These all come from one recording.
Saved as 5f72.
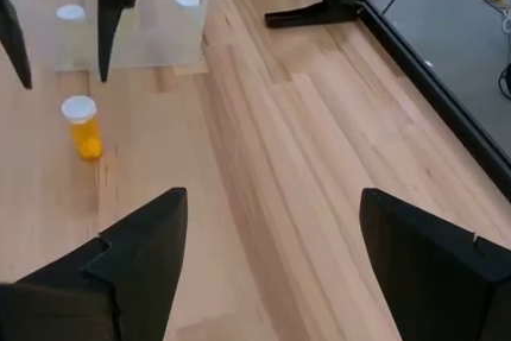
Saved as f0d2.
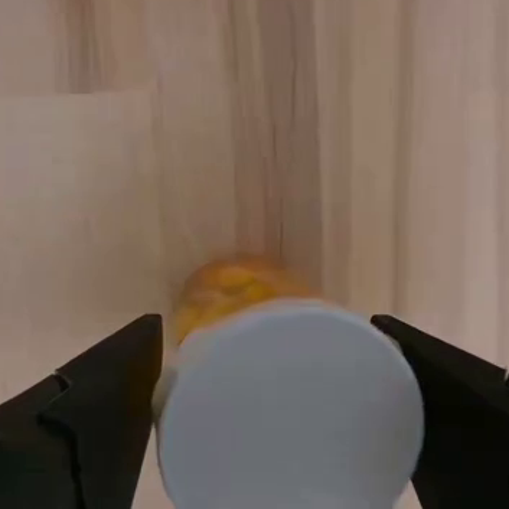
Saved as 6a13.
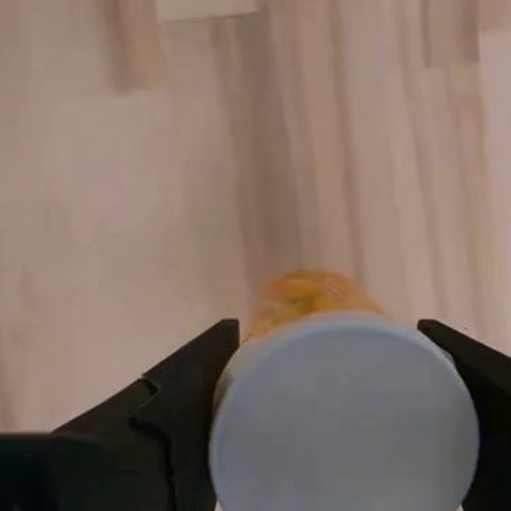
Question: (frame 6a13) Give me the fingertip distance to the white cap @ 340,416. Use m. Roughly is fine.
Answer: 0.04

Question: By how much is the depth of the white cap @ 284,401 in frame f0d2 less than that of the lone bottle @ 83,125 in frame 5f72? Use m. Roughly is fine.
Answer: 0.24

